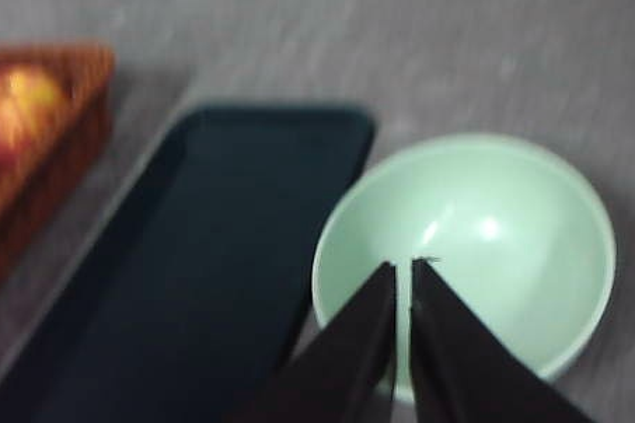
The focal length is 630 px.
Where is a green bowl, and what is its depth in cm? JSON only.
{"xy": [509, 222], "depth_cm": 35.2}
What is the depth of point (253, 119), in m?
0.465
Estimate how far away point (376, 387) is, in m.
0.088
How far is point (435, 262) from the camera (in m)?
0.357
